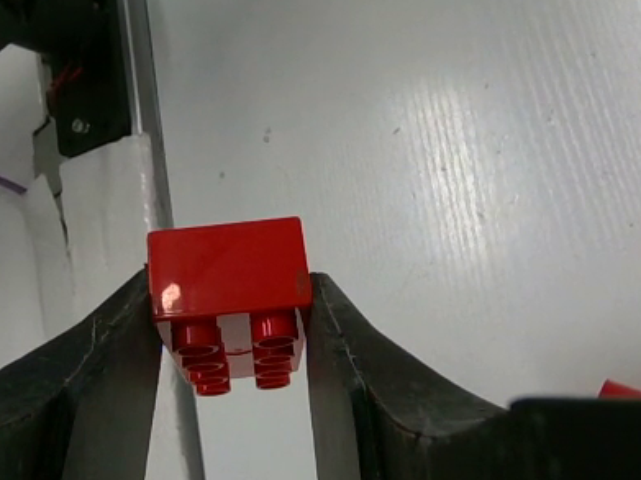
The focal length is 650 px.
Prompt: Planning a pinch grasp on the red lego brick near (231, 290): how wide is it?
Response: About 3.0 centimetres, judging by the image.

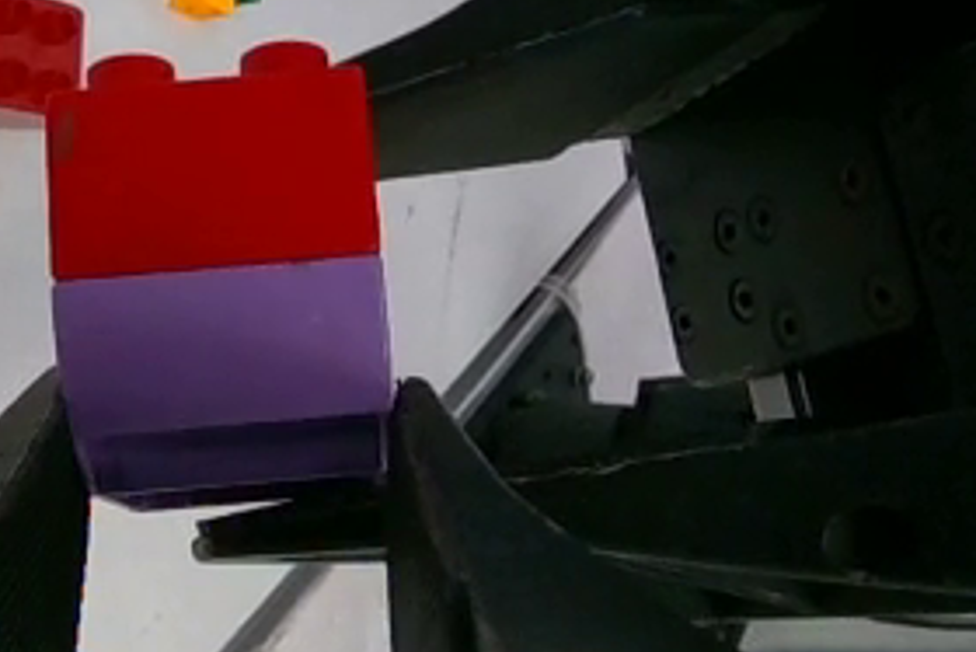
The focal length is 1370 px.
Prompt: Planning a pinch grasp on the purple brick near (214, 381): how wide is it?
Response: About 3.1 centimetres, judging by the image.

